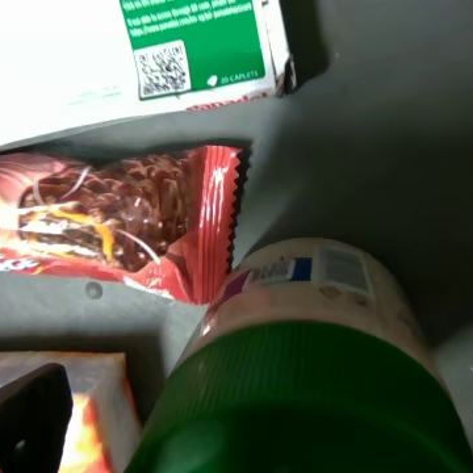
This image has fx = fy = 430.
Which is it for the bottle @ <310, 302> to reach the red snack wrapper @ <49, 224>: farther from the camera, or closer to it?
Farther.
Should the robot shift its gripper right or left to make more space between the gripper and the white carton @ <49, 66>?
Right.
The bottle @ <310, 302> is where the small orange box @ <93, 382> needs to go. Does it have to move closer to the camera or farther from the camera?
Closer.
in the photo, which way should the gripper shift sideways to get out of the way of the small orange box @ <93, 382>?
Right.
is the claw on the left of the red snack wrapper @ <49, 224>? Reply YES or NO.
NO.
To get the small orange box @ <93, 382> over to the bottle @ <310, 302>, would it have to go right or left in the image?
Right.
